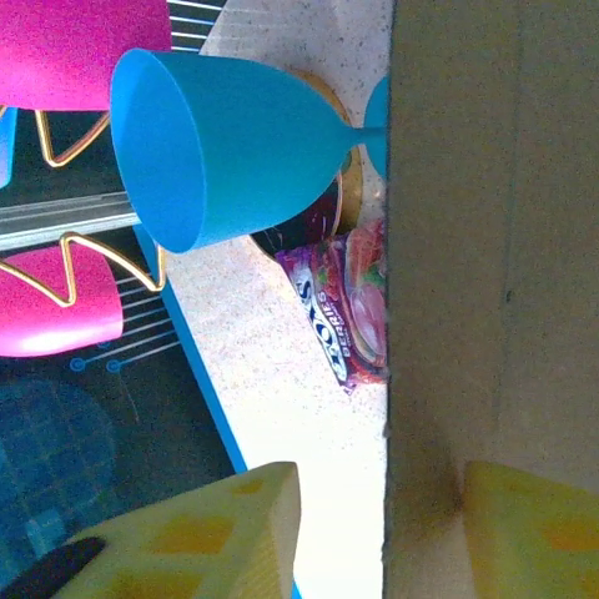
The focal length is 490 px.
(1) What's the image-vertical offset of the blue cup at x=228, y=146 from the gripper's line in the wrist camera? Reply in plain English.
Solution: Looks like 4 cm up.
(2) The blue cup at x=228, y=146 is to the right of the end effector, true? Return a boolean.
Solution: False
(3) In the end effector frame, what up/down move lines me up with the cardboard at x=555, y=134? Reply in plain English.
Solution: The cardboard at x=555, y=134 is 6 cm up.
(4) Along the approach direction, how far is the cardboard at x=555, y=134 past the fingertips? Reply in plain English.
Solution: Still 5 cm.
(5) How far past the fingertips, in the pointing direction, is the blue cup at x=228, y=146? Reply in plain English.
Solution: That'd be 12 cm.
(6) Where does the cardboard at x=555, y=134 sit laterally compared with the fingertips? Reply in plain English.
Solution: It's 4 cm to the right.
